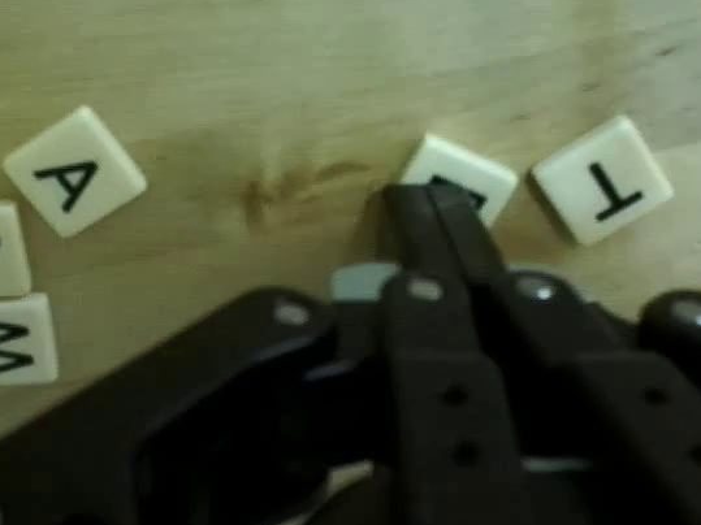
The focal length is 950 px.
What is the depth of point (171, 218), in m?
0.17
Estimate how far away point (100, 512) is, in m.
0.09
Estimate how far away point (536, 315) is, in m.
0.12
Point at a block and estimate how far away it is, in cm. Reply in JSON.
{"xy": [74, 172], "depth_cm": 16.8}
